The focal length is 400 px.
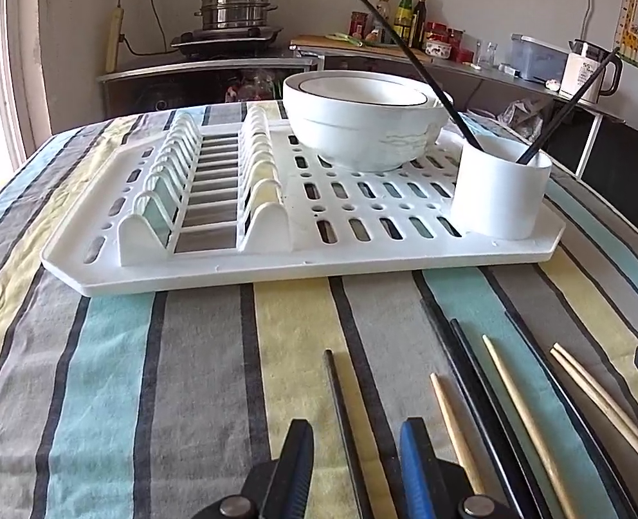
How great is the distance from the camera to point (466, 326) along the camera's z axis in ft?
0.686

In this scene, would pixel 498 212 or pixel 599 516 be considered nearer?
pixel 599 516

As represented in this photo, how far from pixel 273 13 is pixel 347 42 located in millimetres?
480

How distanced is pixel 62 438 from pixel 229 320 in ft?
0.348

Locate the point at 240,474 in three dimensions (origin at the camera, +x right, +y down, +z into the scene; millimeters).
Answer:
(-32, 82, 136)

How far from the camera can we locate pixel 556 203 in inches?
14.58

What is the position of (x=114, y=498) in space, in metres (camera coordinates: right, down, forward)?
(-0.085, 0.089, 0.121)

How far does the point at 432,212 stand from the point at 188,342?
204 millimetres

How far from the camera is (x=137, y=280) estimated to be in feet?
0.661

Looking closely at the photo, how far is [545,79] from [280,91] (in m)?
1.011

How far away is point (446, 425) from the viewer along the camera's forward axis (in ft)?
0.511

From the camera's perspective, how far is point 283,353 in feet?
0.618

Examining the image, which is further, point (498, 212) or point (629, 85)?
point (629, 85)

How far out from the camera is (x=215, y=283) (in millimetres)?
212

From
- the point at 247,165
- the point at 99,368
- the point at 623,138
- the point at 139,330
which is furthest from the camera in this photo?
the point at 623,138

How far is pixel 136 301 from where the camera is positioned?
214mm

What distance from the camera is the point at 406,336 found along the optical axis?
0.201 m

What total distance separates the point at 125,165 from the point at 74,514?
0.329 m

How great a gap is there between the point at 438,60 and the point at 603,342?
1322 mm

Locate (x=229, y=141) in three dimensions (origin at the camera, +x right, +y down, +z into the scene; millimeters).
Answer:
(-97, -130, 412)

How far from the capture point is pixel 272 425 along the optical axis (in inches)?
6.09

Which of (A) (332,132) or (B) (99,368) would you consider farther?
(A) (332,132)

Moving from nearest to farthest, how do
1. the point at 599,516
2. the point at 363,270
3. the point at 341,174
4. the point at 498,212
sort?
the point at 599,516 < the point at 363,270 < the point at 498,212 < the point at 341,174
